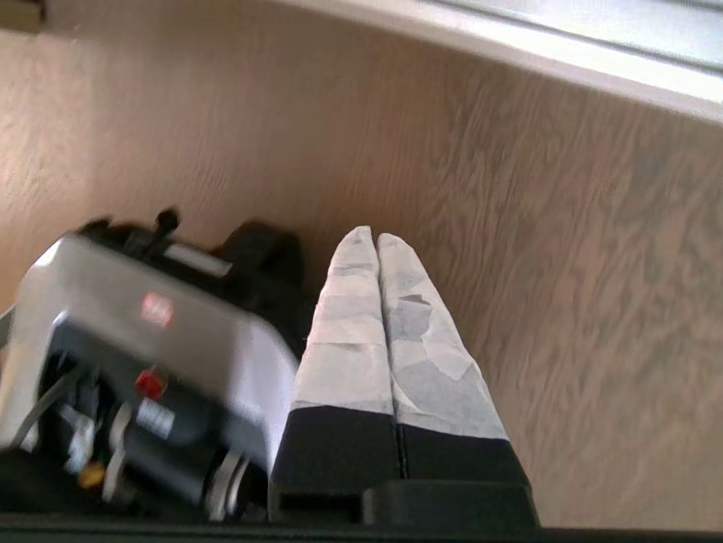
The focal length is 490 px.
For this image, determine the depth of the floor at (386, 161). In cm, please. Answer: Roughly 57.6 centimetres.
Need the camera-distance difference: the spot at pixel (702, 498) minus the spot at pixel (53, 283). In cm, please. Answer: About 9.1 centimetres further away.
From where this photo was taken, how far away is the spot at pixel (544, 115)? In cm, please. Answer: It's 51.2 centimetres away.
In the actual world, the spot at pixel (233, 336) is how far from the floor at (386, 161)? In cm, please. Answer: Roughly 28.3 centimetres in a straight line.
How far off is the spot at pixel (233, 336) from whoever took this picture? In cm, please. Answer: It's about 41.4 centimetres away.
